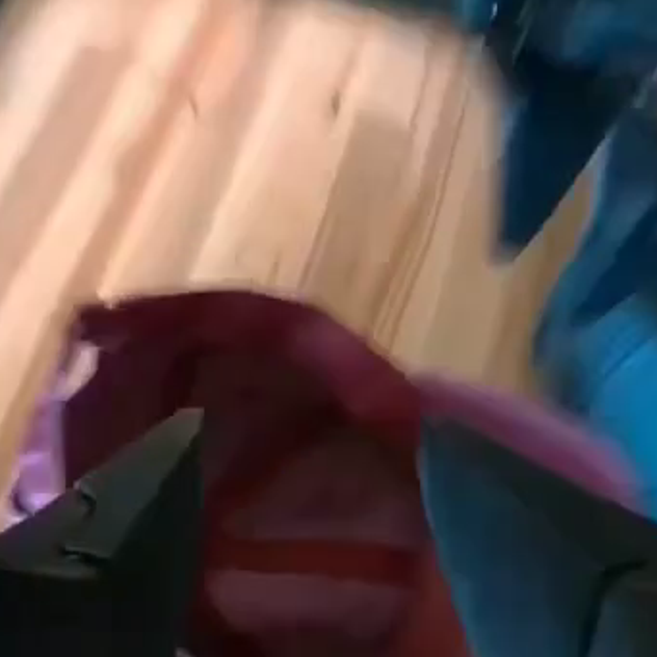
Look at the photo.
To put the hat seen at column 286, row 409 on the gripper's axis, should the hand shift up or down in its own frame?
Shift down.
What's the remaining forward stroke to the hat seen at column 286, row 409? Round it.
It's 0.18 m.
